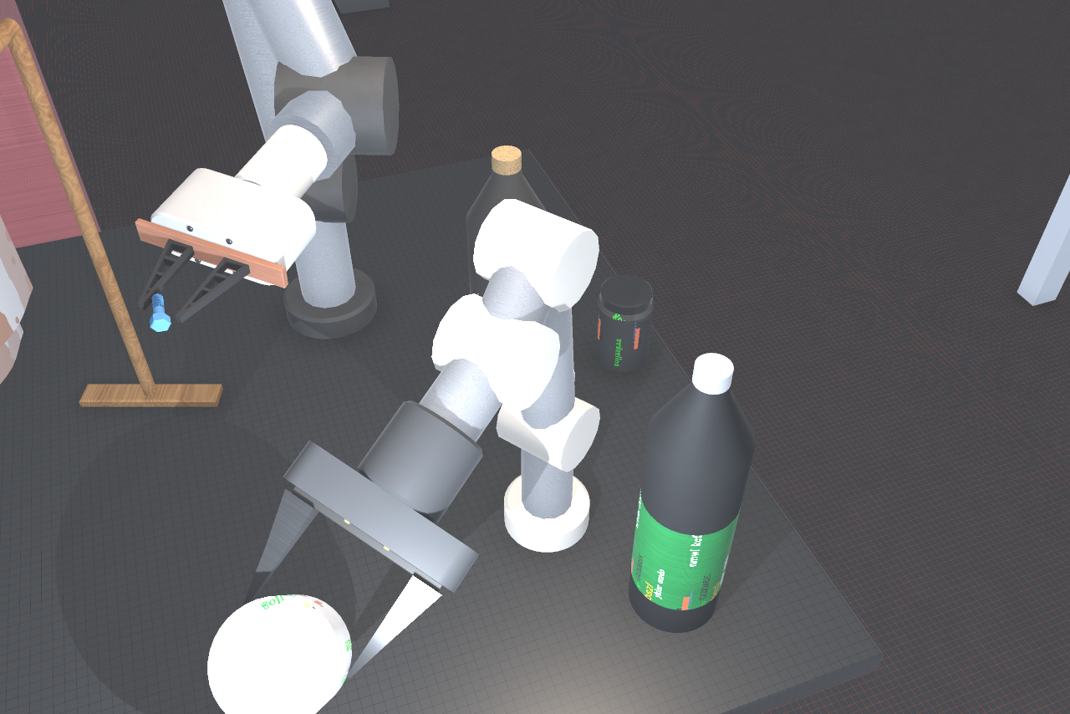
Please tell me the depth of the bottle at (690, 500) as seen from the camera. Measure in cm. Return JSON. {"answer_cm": 78.2}
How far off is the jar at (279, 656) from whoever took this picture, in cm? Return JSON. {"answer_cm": 63.3}
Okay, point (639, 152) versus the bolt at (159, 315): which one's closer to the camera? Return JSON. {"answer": "bolt at (159, 315)"}
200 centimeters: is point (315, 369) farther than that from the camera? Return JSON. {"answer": false}
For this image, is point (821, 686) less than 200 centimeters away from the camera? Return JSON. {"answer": true}
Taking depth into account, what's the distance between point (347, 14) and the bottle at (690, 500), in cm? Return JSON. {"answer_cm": 352.7}
